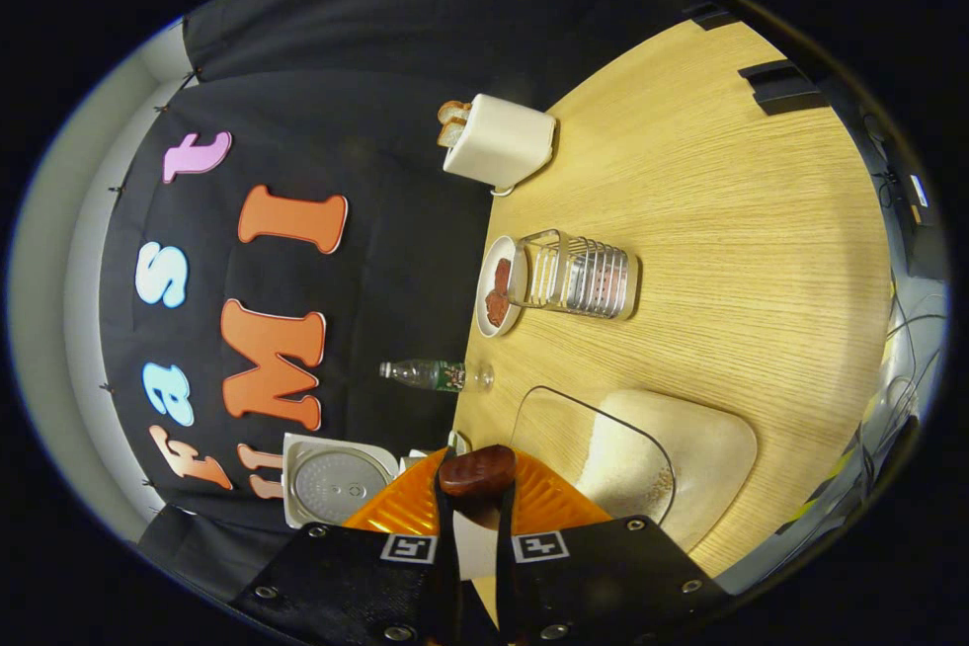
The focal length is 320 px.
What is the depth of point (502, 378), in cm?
61.4
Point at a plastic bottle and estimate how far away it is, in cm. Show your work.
Pixel: (448, 376)
Endpoints: (379, 369), (492, 380)
Apparent size = √((492 − 379)² + (380 − 369)²) = 114 px
Physical size ≈ 22.2 cm
Depth = focal length × physical size ÷ apparent size = 320 × 22.2 ÷ 114 = 62.3 cm
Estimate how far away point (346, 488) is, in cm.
47.4
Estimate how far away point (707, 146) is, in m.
0.192
